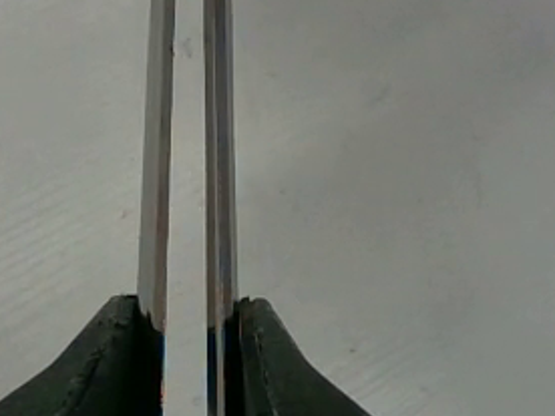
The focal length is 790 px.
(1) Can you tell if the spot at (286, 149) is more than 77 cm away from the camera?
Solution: No
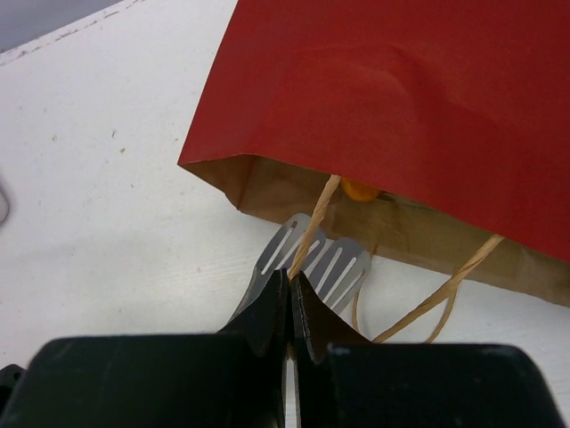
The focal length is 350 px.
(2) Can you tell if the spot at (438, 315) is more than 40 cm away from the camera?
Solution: No
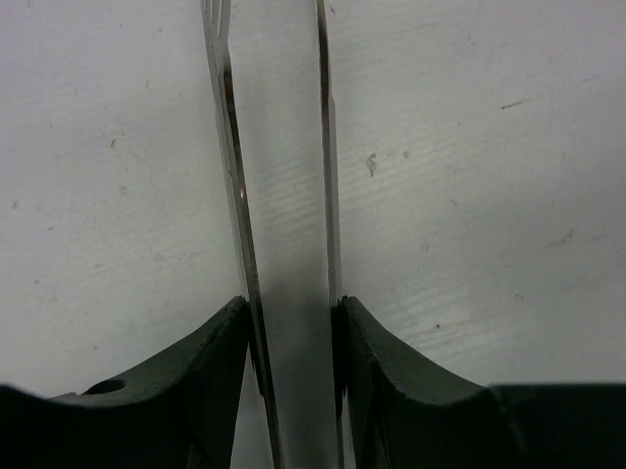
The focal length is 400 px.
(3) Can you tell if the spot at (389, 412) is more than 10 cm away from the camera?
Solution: No
